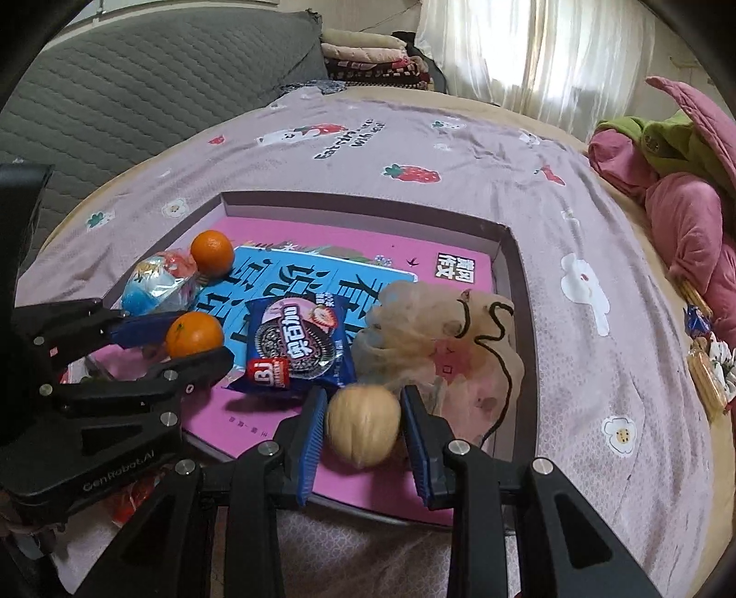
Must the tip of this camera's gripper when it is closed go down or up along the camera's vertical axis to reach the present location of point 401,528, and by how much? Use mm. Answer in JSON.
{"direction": "down", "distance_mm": 58}

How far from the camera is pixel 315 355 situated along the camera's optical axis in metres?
0.133

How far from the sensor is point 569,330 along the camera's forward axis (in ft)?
0.585

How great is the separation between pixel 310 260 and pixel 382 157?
26.2 cm

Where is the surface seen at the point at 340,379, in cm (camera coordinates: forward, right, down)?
(13.1, -1.2, 2.7)

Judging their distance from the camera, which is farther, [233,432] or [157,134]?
[157,134]

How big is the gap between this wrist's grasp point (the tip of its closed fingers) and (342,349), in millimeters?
28

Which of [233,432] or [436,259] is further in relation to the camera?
[436,259]

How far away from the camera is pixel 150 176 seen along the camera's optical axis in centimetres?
39.5

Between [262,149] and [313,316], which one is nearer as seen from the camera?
[313,316]

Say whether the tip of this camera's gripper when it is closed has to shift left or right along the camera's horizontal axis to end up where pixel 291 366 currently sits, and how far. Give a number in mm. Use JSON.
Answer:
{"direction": "left", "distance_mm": 35}

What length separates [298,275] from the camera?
21.0cm

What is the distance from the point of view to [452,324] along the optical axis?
12.0 centimetres

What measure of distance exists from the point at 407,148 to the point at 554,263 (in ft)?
1.026

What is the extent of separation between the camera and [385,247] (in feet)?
0.766

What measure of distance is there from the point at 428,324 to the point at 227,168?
1.375 feet

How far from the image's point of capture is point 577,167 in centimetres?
42.7

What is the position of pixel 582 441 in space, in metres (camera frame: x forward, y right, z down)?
(0.127, 0.137, 0.076)

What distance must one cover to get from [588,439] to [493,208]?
273mm

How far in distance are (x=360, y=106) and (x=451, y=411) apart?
32.48 inches

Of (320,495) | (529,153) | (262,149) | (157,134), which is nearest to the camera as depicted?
(320,495)

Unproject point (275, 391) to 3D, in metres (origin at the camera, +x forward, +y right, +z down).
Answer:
(0.128, -0.043, 0.033)

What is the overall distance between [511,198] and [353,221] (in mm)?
227

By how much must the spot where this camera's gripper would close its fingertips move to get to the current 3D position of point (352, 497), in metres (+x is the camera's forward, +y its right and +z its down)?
(-0.019, -0.007, 0.043)

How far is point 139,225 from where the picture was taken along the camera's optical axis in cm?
27.2

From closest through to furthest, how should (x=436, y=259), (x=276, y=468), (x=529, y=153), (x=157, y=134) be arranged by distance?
(x=276, y=468), (x=436, y=259), (x=529, y=153), (x=157, y=134)

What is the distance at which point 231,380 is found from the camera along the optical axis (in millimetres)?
149
